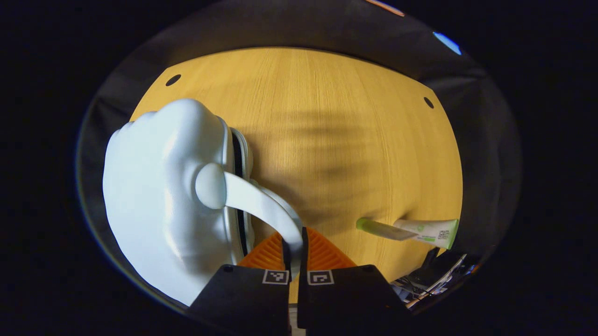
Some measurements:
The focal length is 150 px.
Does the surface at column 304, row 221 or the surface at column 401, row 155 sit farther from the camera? surface at column 401, row 155
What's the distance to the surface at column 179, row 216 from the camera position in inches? 3.1
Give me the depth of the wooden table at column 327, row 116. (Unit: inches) 9.9
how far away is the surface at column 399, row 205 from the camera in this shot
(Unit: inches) 9.7
